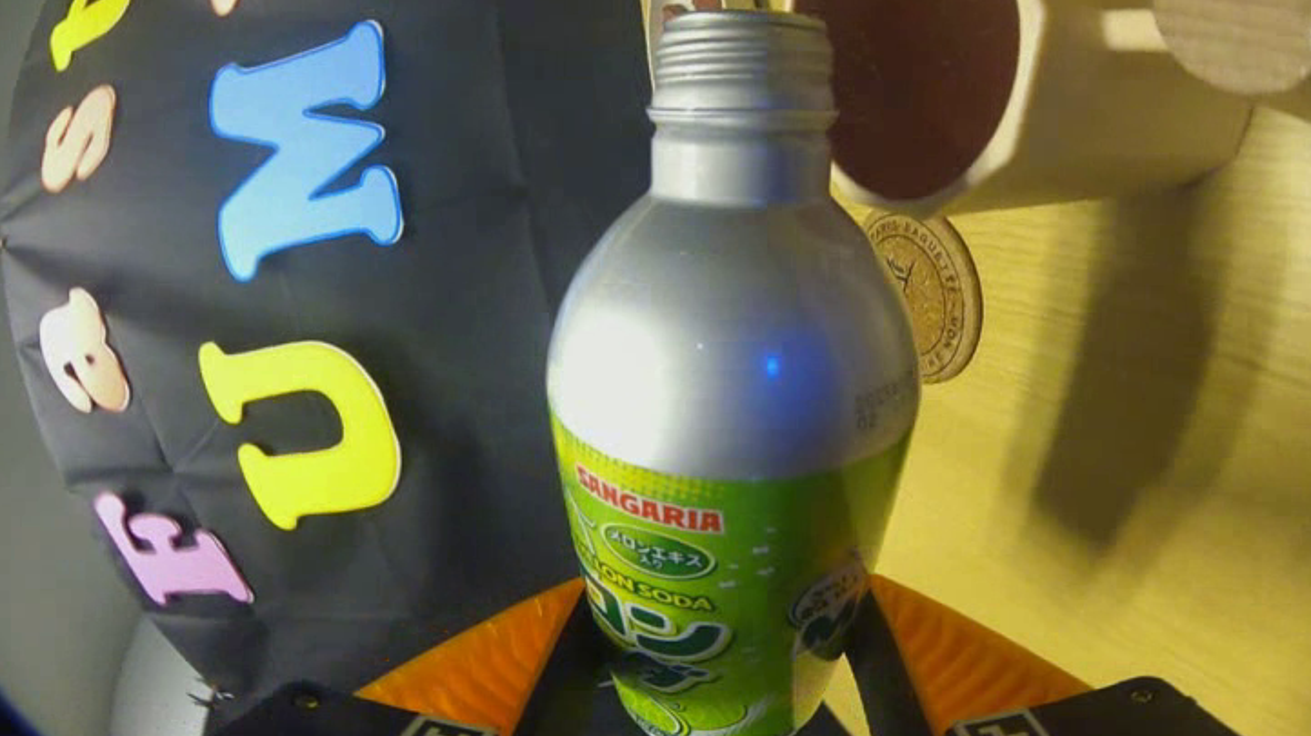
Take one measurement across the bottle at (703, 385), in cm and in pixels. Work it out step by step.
Real span ≈ 5.7 cm
Edge pixels: (551, 412), (913, 349)
Apparent span = √((913 - 551)² + (412 - 349)²) = 367 px
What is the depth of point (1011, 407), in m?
0.23
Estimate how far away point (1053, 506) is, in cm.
21.2
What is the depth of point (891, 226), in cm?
25.7
